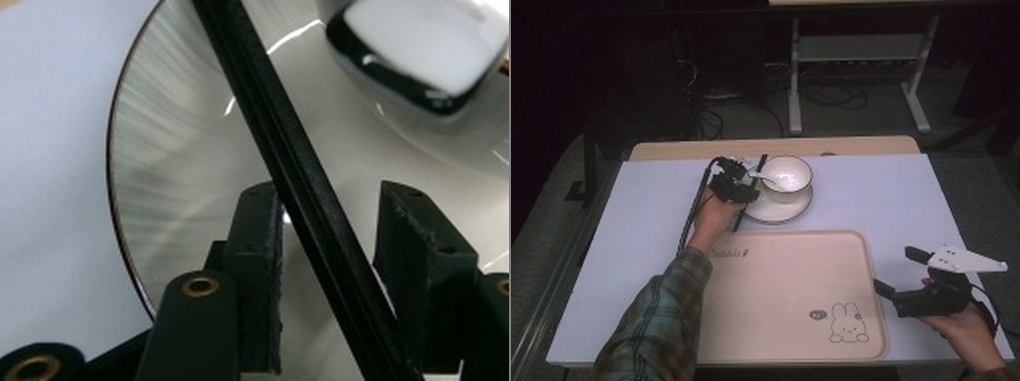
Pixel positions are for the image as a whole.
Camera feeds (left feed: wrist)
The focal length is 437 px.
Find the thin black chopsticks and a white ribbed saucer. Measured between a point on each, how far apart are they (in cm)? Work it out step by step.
Thin black chopsticks: at (289, 151), depth ≈ 9.4 cm
White ribbed saucer: at (169, 181), depth ≈ 11.7 cm
Gap across the image ≈ 3.3 cm
Depth gap = 11.7 − 9.4 = 2.3 cm
Total distance = √(gap across the image² + depth gap²) = √(3.3² + 2.3²) = 4.0 cm
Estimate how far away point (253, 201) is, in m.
0.090
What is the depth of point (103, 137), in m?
0.141
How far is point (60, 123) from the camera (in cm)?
14.2
